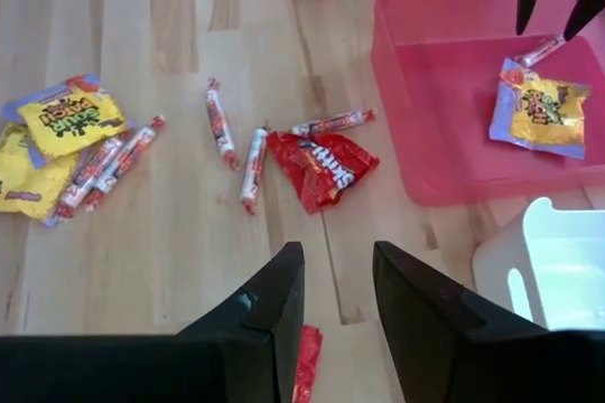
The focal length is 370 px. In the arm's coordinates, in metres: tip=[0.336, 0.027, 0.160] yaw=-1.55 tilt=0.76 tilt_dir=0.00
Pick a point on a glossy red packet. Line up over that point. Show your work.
Glossy red packet: pixel (323, 161)
Spot straight below the gripper: (323, 315)
Error right in the image ≈ 0.000 m
Error up in the image ≈ 0.113 m
Image right, in the arm's axes = (cos(yaw), sin(yaw)) = (cos(-1.55), sin(-1.55)) = (0.021, -1.000)
Image up, in the arm's axes = (-sin(yaw), cos(yaw)) = (1.000, 0.021)
Move = error right · image right + error up · image up = 0.000 · (0.021, -1.000) + 0.113 · (1.000, 0.021) = (0.113, 0.002) m
Target = tip + move = (0.336, 0.027) + (0.113, 0.002) = (0.449, 0.029) m
Distance to move = √(0.113² + 0.002²) = 0.113 m
Lined up already (within 0.02 m)? 0.113 ≥ 0.02, so no
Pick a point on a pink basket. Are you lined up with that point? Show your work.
Pink basket: pixel (445, 39)
Spot straight below the gripper: (323, 315)
Error right in the image ≈ 0.127 m
Error up in the image ≈ 0.264 m
Image right, in the arm's axes = (cos(yaw), sin(yaw)) = (cos(-1.55), sin(-1.55)) = (0.021, -1.000)
Image up, in the arm's axes = (-sin(yaw), cos(yaw)) = (1.000, 0.021)
Move = error right · image right + error up · image up = 0.127 · (0.021, -1.000) + 0.264 · (1.000, 0.021) = (0.267, -0.121) m
Target = tip + move = (0.336, 0.027) + (0.267, -0.121) = (0.603, -0.094) m
Distance to move = √(0.267² + (-0.121)²) = 0.293 m
Lined up (within 0.02 m)? 0.293 ≥ 0.02, so no
